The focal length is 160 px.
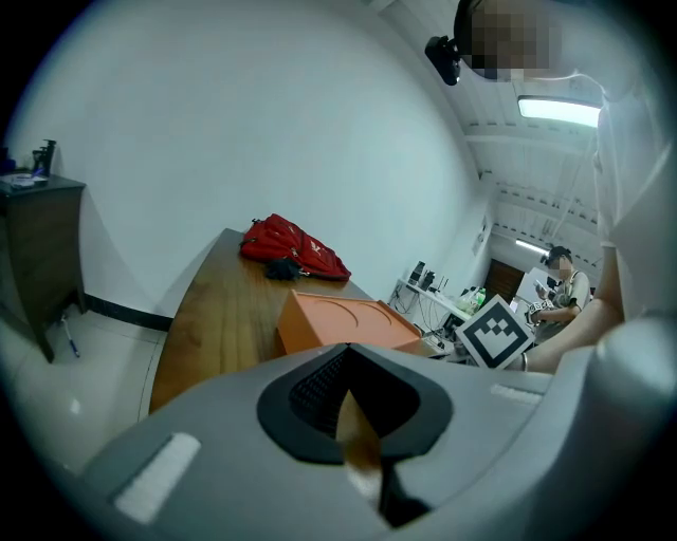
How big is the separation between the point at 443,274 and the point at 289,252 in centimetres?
233.9

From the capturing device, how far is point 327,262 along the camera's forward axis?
27.47 inches

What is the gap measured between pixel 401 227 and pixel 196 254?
57.27 inches

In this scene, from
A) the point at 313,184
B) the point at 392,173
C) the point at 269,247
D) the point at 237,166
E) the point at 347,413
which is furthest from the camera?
the point at 392,173

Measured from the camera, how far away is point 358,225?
3.530ft

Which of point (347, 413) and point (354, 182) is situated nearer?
point (347, 413)

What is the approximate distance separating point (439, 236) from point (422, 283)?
2.238 feet

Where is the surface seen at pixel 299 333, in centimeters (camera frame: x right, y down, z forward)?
(-5.5, 8.5, 20.3)

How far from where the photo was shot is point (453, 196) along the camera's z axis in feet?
5.23

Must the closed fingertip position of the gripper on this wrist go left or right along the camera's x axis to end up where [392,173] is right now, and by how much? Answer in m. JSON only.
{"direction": "right", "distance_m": 0.375}

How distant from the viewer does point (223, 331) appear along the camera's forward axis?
0.20 meters

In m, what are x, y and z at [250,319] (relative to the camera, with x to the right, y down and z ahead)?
(-0.158, 0.087, 0.249)

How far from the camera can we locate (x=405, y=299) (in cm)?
168.6

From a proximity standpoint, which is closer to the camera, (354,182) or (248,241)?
(248,241)

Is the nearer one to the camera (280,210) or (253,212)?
(253,212)

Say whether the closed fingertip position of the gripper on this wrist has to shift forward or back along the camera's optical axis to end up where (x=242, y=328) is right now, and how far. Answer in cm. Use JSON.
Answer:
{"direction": "forward", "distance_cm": 11.4}

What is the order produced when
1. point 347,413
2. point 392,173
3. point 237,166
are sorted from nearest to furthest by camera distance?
point 347,413
point 237,166
point 392,173

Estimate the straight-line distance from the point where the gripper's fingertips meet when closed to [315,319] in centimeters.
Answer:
12.3

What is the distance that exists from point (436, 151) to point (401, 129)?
0.54 m

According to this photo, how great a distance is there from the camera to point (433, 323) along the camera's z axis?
2320mm

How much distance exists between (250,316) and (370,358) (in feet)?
0.82

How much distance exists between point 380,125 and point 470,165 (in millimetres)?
1796

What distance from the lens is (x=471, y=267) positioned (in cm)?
242.7

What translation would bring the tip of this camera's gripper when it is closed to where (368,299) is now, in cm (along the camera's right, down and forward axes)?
(10.4, 6.7, 52.4)

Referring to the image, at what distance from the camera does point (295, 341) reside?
20.8 cm

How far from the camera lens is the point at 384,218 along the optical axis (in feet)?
3.85

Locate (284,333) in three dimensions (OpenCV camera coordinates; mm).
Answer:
(-91, 102, 238)
